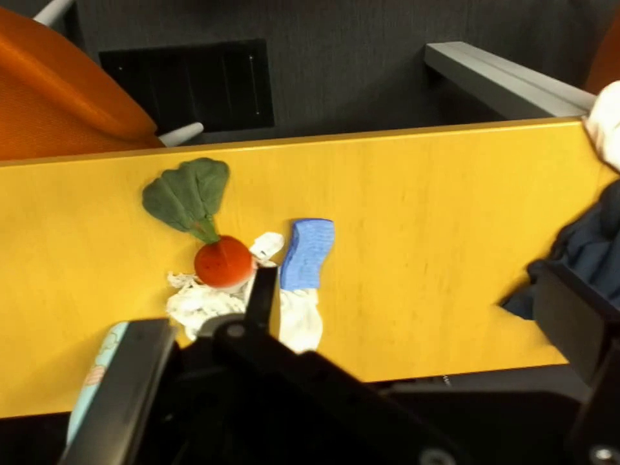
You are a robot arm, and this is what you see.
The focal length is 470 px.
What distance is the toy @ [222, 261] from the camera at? Roughly 62.8 cm
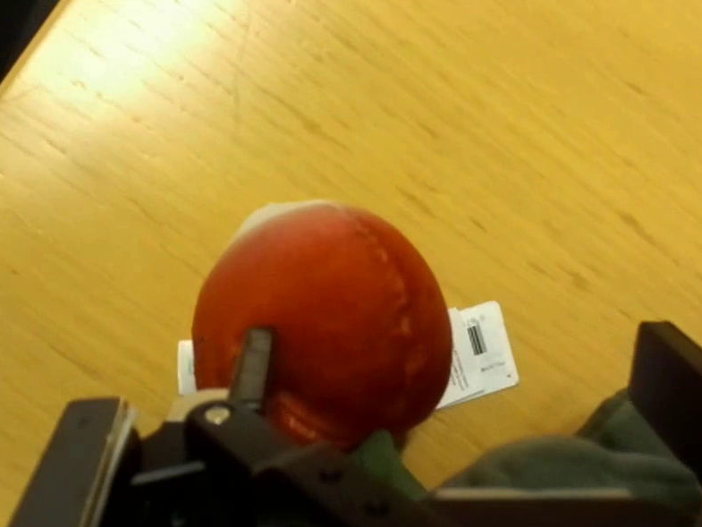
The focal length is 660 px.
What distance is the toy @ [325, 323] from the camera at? Roughly 16.0 cm
